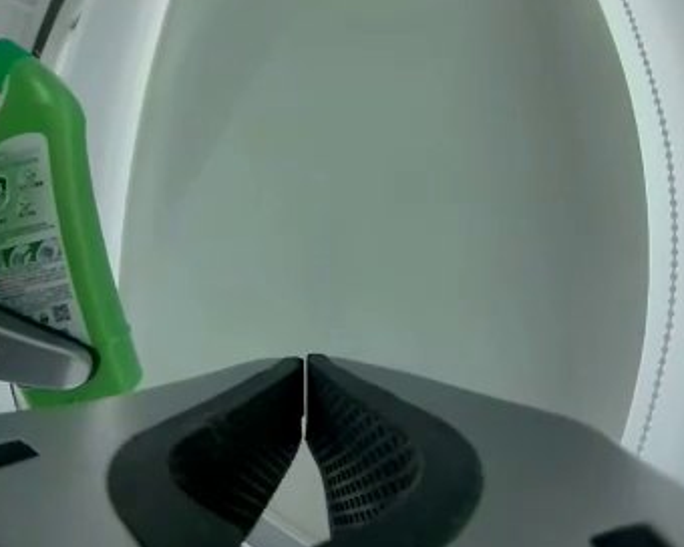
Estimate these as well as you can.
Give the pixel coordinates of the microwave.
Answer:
I don't see any microwave in this image.
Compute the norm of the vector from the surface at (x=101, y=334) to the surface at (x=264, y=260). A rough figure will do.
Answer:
approx. 227 millimetres
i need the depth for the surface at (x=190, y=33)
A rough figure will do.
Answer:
approx. 454 millimetres
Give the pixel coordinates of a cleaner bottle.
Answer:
(x=43, y=230)
